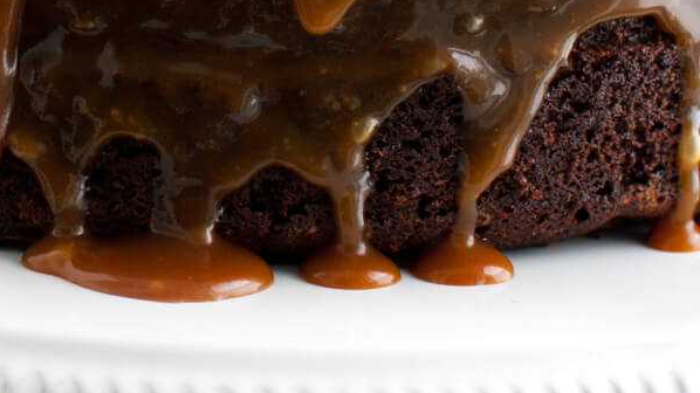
What is the distance between the camera and the caramel drip at pixel (151,267), in centimeters?
52.2 cm
